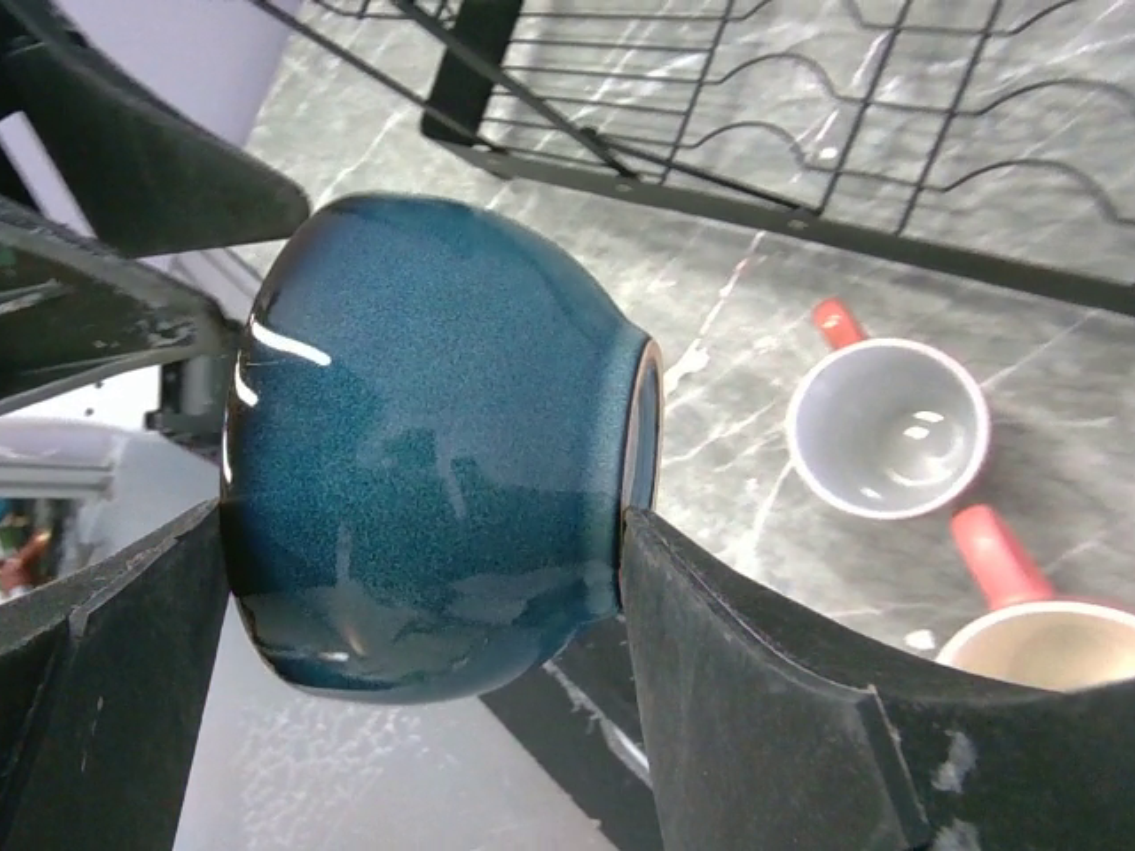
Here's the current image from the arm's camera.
<question>Turning the picture 90 degrees anticlockwise into portrait, which half would hold the mug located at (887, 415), the top or bottom?</question>
<answer>Top.</answer>
<question>If this photo were cropped to just its left half, would most of the mug survive the crop?</question>
<answer>No.</answer>
